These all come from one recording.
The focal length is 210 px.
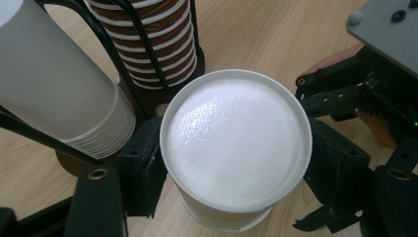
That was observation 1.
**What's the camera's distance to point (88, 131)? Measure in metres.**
0.17 m

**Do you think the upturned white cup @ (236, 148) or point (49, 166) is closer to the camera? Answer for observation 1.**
The upturned white cup @ (236, 148)

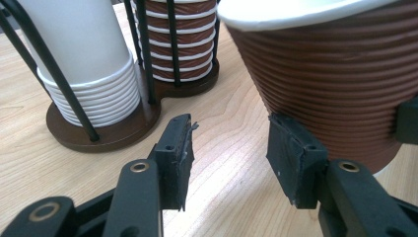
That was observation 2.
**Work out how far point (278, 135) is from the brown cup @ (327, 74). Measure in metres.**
0.03 m

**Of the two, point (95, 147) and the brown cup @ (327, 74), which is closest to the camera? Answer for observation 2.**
The brown cup @ (327, 74)

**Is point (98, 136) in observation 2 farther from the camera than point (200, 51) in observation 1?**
No

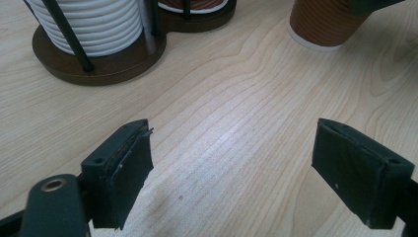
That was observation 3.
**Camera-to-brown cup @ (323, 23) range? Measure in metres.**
0.20 m

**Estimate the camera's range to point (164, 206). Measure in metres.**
0.13 m

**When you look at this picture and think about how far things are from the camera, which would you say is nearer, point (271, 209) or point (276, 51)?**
Point (271, 209)

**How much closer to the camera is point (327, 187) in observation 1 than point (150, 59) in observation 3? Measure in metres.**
0.10 m

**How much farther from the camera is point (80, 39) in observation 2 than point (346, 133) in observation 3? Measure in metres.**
0.07 m

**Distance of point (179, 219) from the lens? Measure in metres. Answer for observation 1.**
0.19 m

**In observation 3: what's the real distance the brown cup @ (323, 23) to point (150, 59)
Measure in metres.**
0.16 m

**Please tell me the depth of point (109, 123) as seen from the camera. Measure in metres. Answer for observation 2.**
0.19 m

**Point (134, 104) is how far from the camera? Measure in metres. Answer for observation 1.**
0.24 m

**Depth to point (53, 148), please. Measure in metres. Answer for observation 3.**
0.14 m

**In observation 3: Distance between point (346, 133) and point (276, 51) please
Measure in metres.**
0.15 m

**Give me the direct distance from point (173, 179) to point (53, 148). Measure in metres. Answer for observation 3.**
0.08 m

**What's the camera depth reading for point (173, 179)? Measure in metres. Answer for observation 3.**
0.13 m

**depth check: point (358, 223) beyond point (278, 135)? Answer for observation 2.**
No

